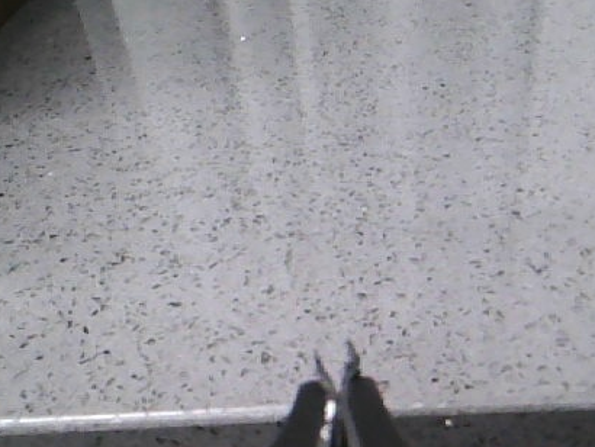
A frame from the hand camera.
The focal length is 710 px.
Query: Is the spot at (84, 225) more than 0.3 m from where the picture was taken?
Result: no
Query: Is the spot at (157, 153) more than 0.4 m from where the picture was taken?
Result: no
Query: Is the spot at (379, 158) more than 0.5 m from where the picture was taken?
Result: no
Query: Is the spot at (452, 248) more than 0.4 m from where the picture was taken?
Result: no
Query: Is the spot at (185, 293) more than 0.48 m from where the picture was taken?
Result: no
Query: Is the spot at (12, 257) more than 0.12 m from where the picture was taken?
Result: yes
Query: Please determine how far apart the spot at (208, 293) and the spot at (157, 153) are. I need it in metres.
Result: Straight line: 0.088 m.
